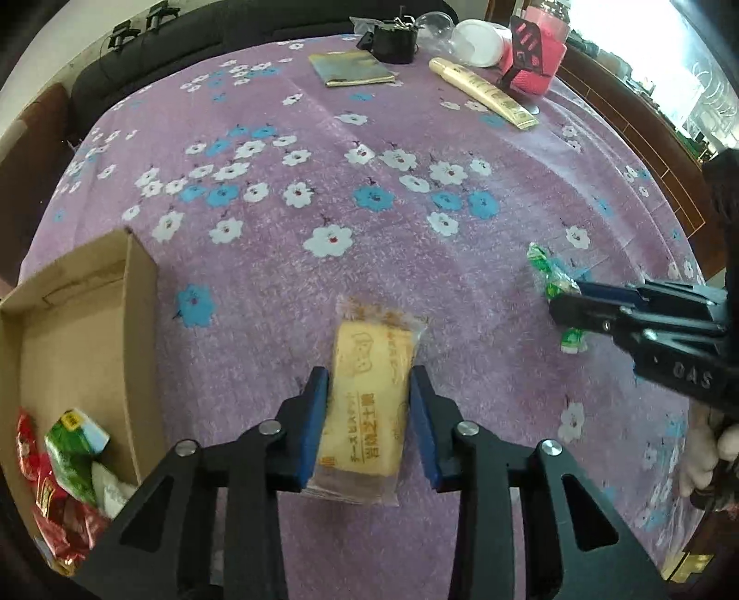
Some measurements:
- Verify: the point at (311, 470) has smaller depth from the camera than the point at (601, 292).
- yes
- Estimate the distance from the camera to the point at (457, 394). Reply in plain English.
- The depth of the point at (457, 394) is 5.0 inches.
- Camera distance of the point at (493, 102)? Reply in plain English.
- The point at (493, 102) appears at a camera distance of 8.8 inches.
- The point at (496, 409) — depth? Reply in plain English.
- From where the picture was taken, the point at (496, 409) is about 4.9 inches away.
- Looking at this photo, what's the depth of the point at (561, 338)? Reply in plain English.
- The camera is separated from the point at (561, 338) by 5.5 inches.
